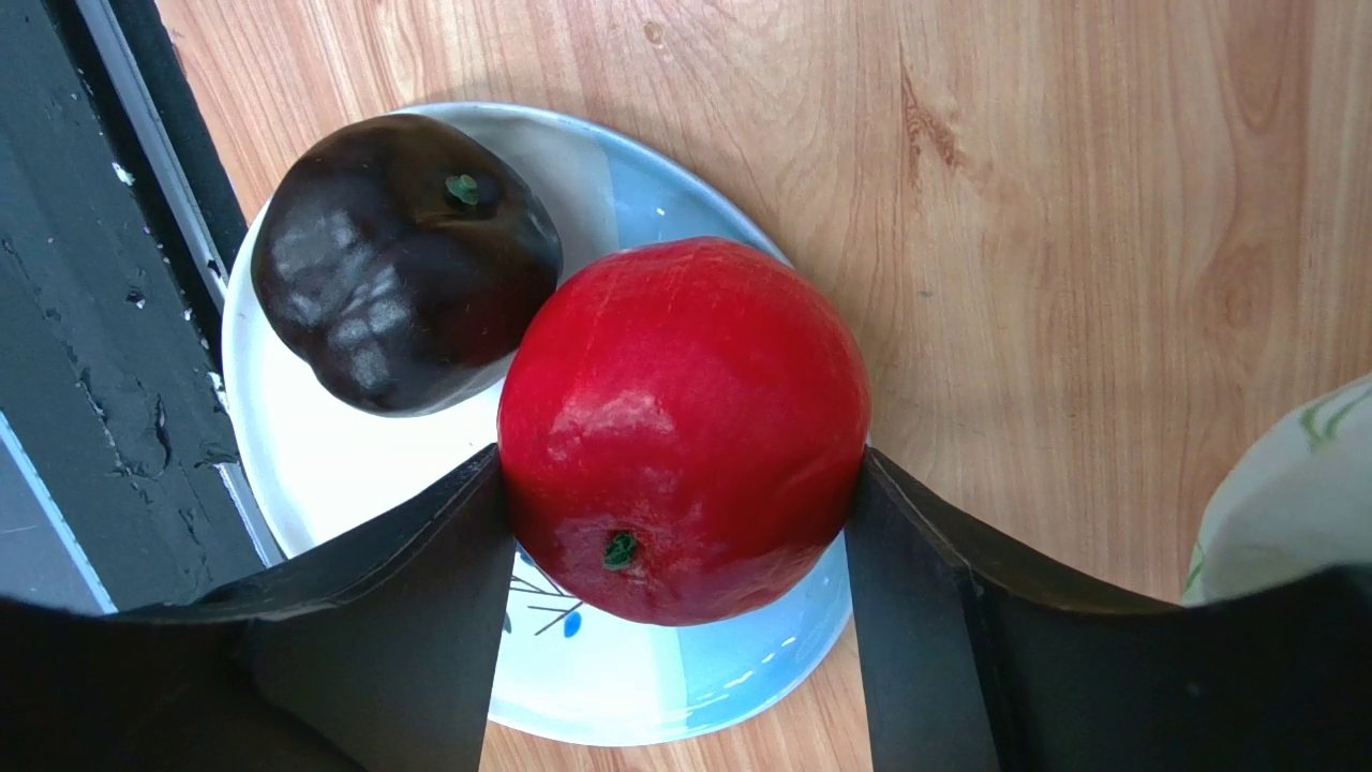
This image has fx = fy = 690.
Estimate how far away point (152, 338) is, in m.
0.245
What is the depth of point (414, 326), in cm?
14.1
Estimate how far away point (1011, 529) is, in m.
0.184
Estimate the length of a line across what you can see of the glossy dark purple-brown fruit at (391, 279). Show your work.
Actual span ≈ 6.3 cm
Endpoints: (326, 387), (475, 141)
Span in the image = √((475 - 326)² + (387 - 141)²) = 288 px
